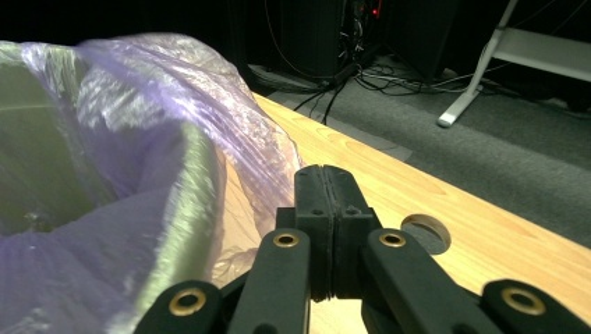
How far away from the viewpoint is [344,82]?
1.794m

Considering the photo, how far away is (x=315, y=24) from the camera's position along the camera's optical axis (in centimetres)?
141.6

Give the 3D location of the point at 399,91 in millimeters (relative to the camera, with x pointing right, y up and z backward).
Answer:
(608, 441, -1760)

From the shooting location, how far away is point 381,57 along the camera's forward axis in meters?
2.032

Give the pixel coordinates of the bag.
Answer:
(173,77)

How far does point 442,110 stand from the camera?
1.622m

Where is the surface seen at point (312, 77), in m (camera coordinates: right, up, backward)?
(0.097, 0.482, -1.628)

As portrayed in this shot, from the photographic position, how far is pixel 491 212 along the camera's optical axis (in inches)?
12.97

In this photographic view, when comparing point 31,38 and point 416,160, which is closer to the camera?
point 31,38

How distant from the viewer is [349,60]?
1760 millimetres

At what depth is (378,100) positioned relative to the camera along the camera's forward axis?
1.690 meters

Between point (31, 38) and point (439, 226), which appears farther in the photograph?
point (31, 38)

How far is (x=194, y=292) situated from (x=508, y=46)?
1.889 meters

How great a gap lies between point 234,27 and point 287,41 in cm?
26.3

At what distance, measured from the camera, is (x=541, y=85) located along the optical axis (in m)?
1.638

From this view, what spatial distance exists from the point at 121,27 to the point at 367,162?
124.0 centimetres

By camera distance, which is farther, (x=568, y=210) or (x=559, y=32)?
(x=559, y=32)

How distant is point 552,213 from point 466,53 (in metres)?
0.965
